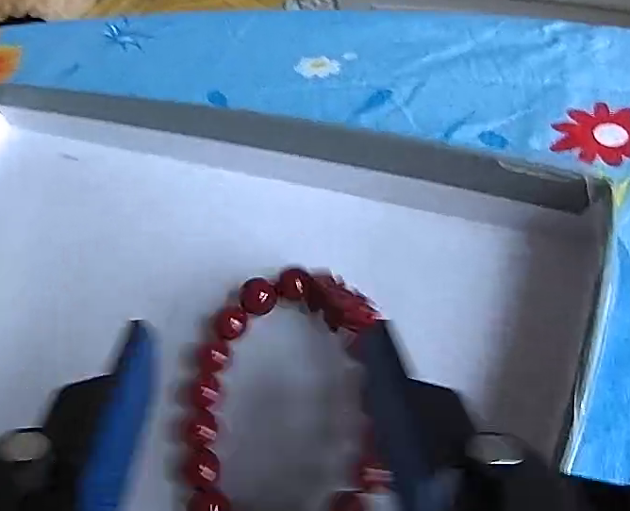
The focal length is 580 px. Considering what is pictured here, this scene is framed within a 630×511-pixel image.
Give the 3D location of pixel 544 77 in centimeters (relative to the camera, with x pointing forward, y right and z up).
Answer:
(22.0, 9.7, 7.1)

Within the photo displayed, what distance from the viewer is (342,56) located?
0.835ft

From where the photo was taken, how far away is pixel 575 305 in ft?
0.530

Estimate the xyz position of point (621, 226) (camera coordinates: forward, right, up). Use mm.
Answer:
(176, 103, 7)

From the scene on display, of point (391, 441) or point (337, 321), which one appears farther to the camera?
point (337, 321)

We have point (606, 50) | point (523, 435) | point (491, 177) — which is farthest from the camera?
point (606, 50)

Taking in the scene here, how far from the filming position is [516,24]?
240mm

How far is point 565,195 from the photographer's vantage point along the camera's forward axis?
15.9 centimetres

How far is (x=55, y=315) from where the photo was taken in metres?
0.203

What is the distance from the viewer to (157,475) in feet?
0.530

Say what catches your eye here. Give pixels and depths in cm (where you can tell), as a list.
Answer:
- dark red bead bracelet [254, 296]
- tray [254, 195]: 21.6 cm

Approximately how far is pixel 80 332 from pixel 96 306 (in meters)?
0.011

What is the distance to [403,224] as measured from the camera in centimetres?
19.5

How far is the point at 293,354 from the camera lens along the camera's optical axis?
0.177 m

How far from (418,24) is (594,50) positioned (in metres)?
0.084

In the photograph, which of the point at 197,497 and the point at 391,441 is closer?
the point at 391,441

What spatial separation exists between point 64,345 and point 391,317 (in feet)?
0.377

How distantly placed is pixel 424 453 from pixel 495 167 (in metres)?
0.105
